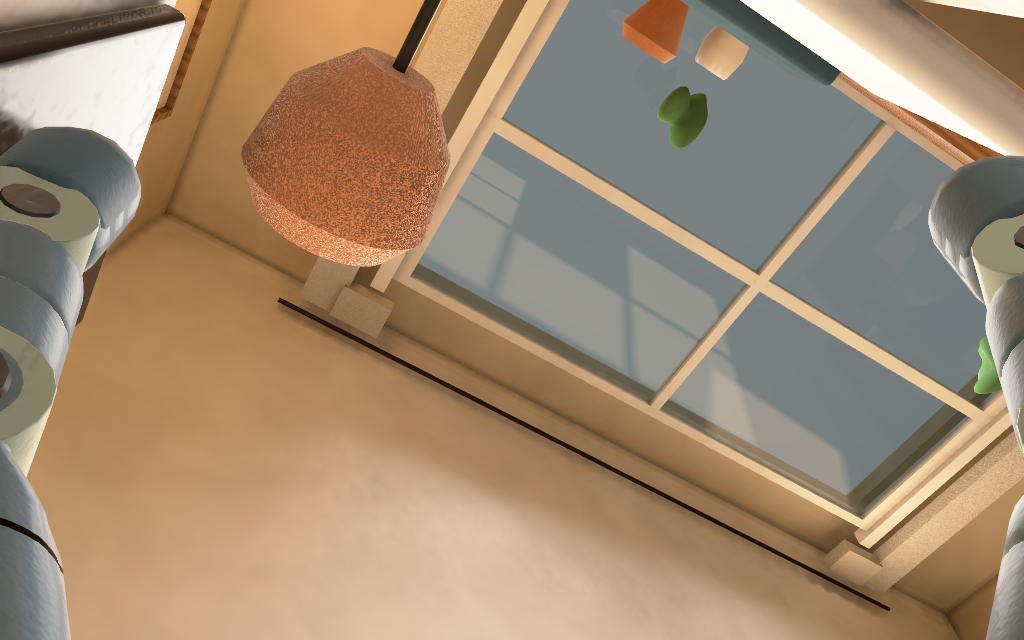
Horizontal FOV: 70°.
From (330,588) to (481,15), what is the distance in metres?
2.108

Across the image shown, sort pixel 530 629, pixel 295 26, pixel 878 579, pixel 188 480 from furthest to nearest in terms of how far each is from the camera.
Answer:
pixel 878 579 > pixel 295 26 > pixel 530 629 > pixel 188 480

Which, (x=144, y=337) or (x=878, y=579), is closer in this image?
(x=144, y=337)

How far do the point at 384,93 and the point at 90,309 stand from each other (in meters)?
2.341

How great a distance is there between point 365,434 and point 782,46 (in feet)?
8.874

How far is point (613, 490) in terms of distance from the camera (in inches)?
142.36

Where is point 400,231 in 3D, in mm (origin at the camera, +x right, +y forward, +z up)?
(-139, 907, 111)

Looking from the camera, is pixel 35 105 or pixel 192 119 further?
pixel 192 119

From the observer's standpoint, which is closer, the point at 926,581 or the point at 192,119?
the point at 192,119

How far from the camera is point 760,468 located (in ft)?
12.462

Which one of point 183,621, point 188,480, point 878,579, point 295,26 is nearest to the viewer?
point 183,621

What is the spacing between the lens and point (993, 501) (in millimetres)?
3749

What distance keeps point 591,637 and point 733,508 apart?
1699mm

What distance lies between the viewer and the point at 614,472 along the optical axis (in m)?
3.688

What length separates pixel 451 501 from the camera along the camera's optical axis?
9.576 feet

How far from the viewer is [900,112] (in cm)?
253.7

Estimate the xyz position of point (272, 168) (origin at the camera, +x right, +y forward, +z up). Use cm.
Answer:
(-28.1, 85.2, 17.8)

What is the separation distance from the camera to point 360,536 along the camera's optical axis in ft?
8.295

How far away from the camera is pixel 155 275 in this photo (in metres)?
3.046

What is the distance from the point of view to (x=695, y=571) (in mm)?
3441

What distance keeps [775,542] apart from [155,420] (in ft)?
10.731

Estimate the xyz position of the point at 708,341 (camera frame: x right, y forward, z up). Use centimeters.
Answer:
(93.5, 345.2, -10.2)

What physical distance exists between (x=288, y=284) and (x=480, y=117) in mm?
1283
